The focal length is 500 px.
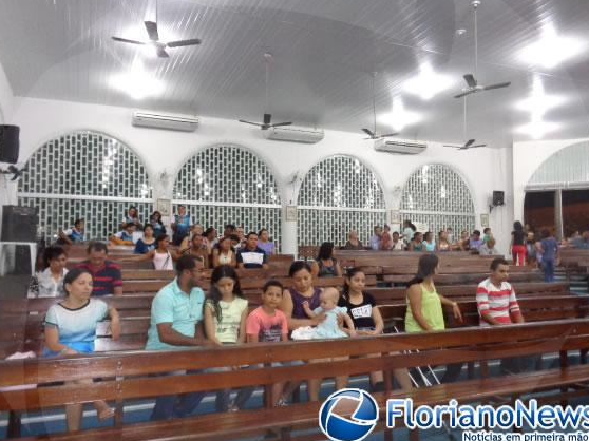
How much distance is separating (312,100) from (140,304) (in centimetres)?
624

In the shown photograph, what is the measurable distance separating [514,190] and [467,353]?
37.2ft

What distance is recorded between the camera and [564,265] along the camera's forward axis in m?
8.33

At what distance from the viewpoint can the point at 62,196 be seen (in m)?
8.48

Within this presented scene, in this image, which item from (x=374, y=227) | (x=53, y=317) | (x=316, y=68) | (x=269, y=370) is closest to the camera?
(x=269, y=370)

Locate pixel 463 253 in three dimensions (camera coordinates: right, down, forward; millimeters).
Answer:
(2796, 550, 8296)

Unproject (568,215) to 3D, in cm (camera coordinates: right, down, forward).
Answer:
(674, -12, 1242)

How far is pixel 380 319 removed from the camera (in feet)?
9.57

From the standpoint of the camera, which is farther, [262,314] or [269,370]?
[262,314]

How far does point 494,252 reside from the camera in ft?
32.4

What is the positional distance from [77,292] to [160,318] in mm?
431

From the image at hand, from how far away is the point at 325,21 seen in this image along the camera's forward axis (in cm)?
582

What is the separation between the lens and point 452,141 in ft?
39.5

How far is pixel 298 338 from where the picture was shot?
2.71 meters

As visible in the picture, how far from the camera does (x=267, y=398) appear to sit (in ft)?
6.86

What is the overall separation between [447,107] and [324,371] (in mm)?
8103

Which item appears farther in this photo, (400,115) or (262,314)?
(400,115)

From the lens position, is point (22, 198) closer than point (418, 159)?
Yes

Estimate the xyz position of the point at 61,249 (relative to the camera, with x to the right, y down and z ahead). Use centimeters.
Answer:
(-159, 20, 340)

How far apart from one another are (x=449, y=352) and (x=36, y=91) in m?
7.83

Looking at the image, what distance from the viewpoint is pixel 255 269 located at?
485 cm

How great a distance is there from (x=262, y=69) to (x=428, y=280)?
16.4 feet

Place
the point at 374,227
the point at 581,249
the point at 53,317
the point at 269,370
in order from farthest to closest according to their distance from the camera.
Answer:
the point at 374,227 → the point at 581,249 → the point at 53,317 → the point at 269,370
